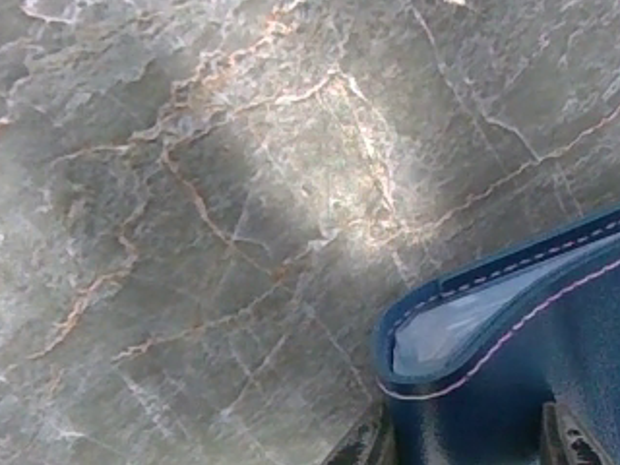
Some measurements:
<question>So how far away from us is the surface at (330,357) in this picture?
Options: 30.8 cm | 14.7 cm | 7.0 cm</question>
<answer>14.7 cm</answer>
<question>So how far away from us is the surface at (61,229) in this picture?
Options: 6.9 cm | 13.3 cm | 48.4 cm | 25.3 cm</question>
<answer>13.3 cm</answer>
<question>So how far away from us is the surface at (423,219) in this picture?
Options: 9.0 cm | 14.4 cm | 5.7 cm</question>
<answer>14.4 cm</answer>
